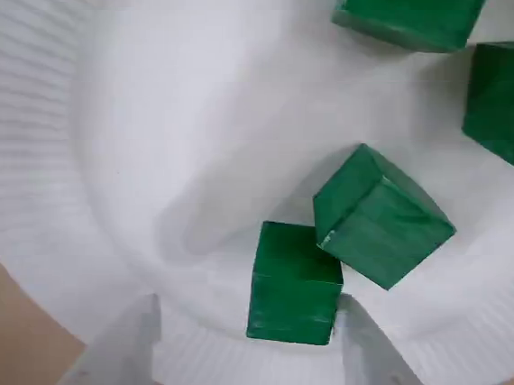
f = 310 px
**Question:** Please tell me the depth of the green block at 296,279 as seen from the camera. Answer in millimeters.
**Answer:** 78 millimeters

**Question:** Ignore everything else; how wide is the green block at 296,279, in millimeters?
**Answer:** 22 millimeters

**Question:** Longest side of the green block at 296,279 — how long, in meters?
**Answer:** 0.032 meters

